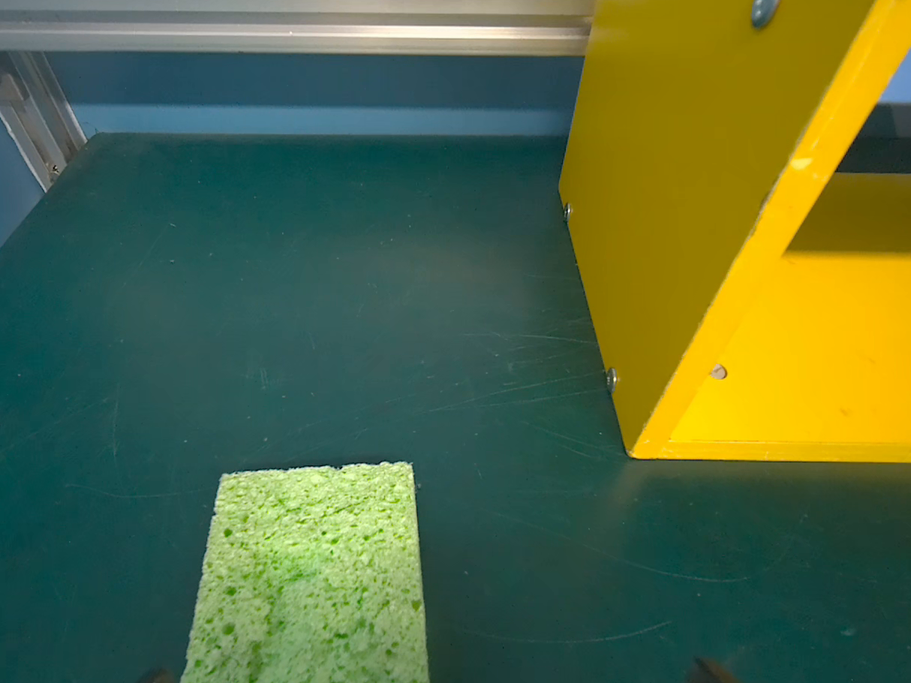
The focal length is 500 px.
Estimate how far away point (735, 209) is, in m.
0.137
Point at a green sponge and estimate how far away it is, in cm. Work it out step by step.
Pixel: (305, 675)
Edges: (191, 631), (424, 631)
Size in pixels = 424 - 191 = 233 px
Actual size ≈ 7.1 cm
Distance from the camera = focal length × actual size / size in pixels = 500 × 7.1 / 233 = 15.2 cm
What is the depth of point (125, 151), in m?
0.363
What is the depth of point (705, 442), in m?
0.203
